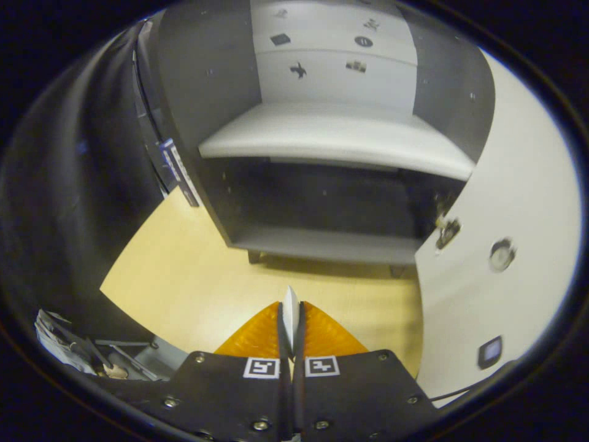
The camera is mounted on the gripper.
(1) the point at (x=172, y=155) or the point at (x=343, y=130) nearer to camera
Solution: the point at (x=343, y=130)
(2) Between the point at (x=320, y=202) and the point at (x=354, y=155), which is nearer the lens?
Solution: the point at (x=354, y=155)
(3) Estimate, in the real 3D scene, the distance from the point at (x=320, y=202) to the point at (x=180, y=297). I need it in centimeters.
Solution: 38 cm
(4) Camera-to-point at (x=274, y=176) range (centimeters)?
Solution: 45 cm
